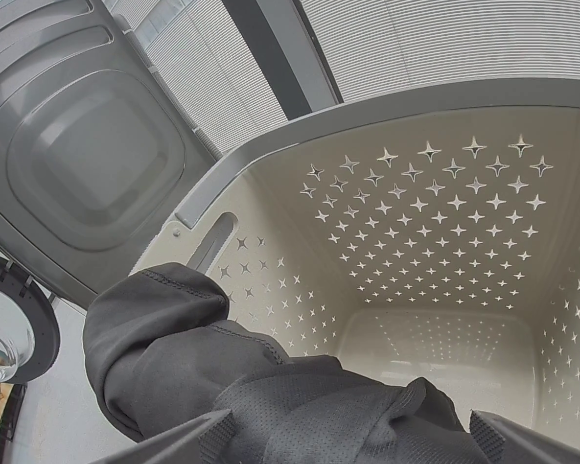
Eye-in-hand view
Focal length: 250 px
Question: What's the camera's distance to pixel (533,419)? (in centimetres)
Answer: 17.4

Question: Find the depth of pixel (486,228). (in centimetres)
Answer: 22.8

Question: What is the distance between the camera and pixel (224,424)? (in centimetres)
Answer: 8.4

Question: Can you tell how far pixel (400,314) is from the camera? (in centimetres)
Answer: 39.0

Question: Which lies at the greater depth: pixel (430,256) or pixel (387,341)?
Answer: pixel (387,341)

